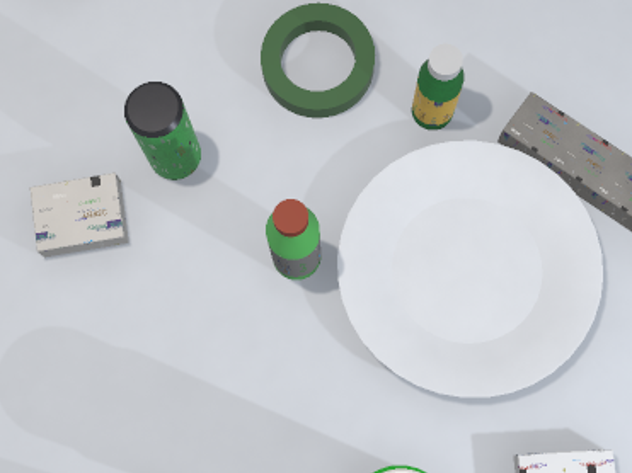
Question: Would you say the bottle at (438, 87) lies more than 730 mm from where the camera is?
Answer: yes

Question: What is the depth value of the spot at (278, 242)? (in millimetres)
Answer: 885 mm

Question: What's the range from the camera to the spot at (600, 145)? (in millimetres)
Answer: 989 mm

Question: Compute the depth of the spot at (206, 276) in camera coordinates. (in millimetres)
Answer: 1001 mm

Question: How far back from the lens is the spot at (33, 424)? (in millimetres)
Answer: 968 mm

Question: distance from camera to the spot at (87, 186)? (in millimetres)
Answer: 996 mm

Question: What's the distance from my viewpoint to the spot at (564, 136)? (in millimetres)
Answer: 992 mm

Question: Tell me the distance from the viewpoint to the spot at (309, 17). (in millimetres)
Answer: 1039 mm

